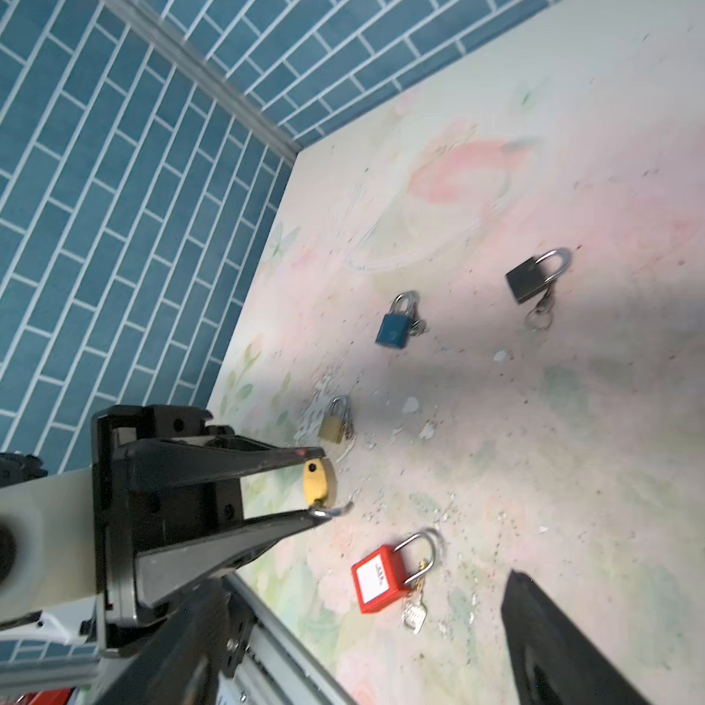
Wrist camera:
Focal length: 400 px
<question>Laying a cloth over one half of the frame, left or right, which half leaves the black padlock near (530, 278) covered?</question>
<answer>Right.</answer>
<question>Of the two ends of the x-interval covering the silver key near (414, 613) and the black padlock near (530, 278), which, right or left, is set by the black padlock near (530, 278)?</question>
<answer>Right.</answer>
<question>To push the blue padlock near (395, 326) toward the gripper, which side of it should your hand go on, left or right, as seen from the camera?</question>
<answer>Right.</answer>
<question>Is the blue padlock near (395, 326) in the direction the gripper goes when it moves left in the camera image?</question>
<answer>No.</answer>
